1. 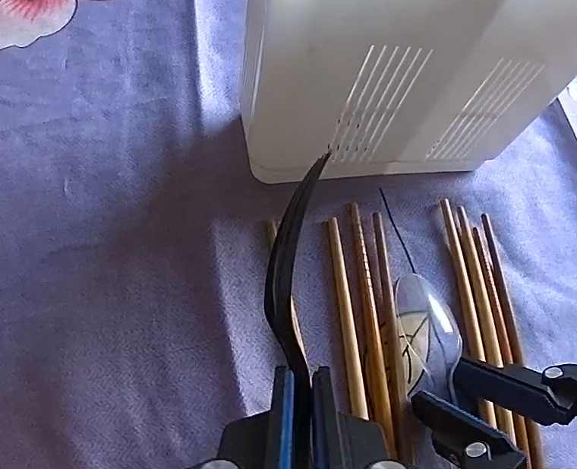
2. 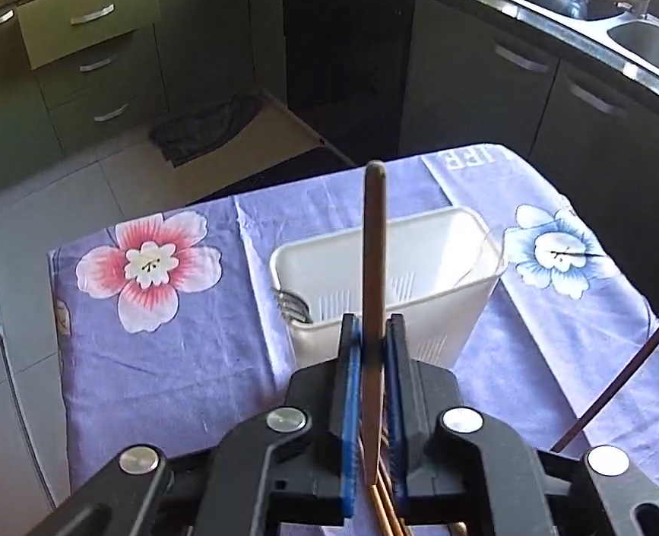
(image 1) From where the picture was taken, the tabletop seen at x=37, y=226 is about 0.196 m away.
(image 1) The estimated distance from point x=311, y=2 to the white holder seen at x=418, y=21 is 0.035 m.
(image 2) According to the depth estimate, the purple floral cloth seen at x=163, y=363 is 0.414 m from the camera.
